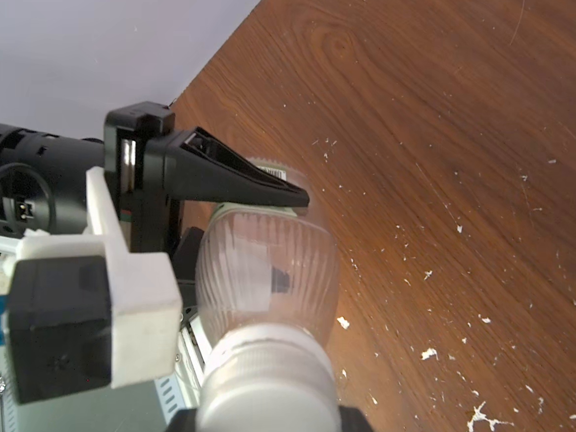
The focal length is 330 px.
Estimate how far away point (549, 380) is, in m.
0.261
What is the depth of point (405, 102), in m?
0.370
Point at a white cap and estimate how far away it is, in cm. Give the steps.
Location: (268, 414)
Endpoints: (198, 409), (338, 409)
Apparent size = 338 − 198 = 140 px
True size ≈ 3.4 cm
Distance = focal length × true size ÷ apparent size = 330 × 3.4 ÷ 140 = 8.0 cm
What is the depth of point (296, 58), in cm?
46.5
